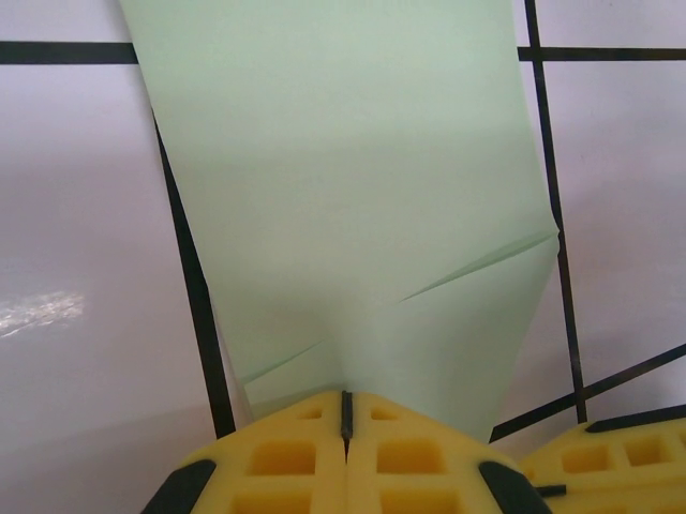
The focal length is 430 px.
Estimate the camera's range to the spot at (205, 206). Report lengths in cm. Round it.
8cm
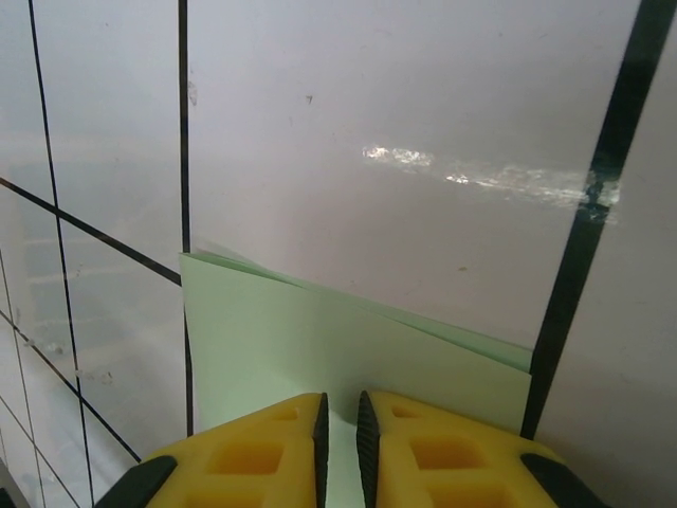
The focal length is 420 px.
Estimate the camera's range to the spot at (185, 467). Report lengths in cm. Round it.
6cm
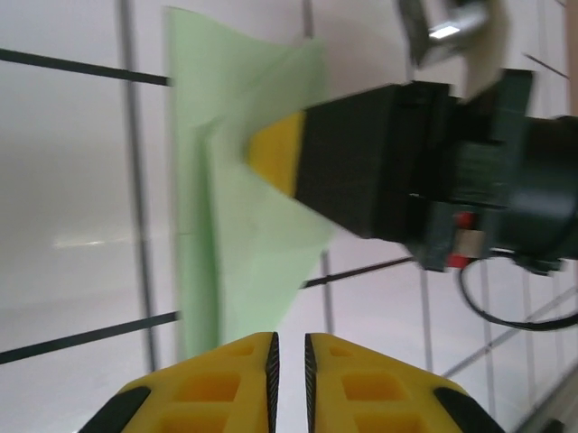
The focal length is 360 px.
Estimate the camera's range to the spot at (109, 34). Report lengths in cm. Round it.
14cm
